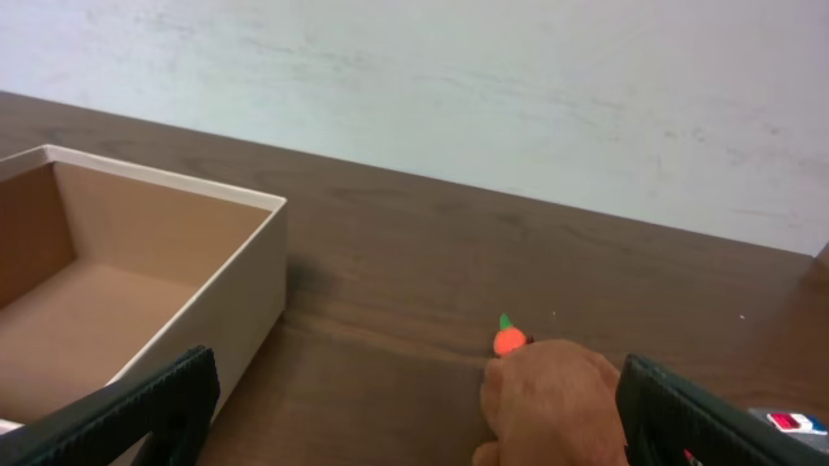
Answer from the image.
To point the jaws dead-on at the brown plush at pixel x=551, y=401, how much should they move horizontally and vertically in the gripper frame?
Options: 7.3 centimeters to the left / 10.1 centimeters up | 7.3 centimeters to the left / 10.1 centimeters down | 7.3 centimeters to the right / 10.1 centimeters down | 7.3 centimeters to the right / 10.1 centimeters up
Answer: 7.3 centimeters to the right / 10.1 centimeters down
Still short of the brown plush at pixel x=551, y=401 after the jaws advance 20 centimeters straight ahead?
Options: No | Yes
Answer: No
